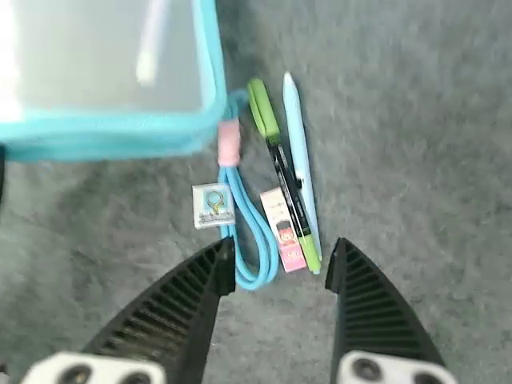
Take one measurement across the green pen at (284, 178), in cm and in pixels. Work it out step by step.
Physical span ≈ 14.3 cm
Edges: (251, 80), (316, 273)
Apparent span = √((316 - 251)² + (273 - 80)²) = 204 px
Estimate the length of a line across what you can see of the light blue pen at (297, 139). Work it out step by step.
Physical span ≈ 11.8 cm
Edges: (287, 72), (312, 239)
Apparent span = √((312 - 287)² + (239 - 72)²) = 169 px
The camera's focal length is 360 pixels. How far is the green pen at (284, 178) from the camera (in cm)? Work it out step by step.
Depth = focal length × physical span / apparent span = 360 × 14.3 / 204 = 25.2 cm
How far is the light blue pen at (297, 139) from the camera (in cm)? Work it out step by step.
Depth = focal length × physical span / apparent span = 360 × 11.8 / 169 = 25.1 cm
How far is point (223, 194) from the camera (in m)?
0.262
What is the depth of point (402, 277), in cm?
26.9
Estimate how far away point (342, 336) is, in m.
0.086
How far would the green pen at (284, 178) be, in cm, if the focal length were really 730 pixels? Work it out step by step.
Depth = focal length × physical span / apparent span = 730 × 14.3 / 204 = 51.2 cm
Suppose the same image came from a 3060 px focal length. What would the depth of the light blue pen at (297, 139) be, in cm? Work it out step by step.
Depth = focal length × physical span / apparent span = 3060 × 11.8 / 169 = 213.7 cm
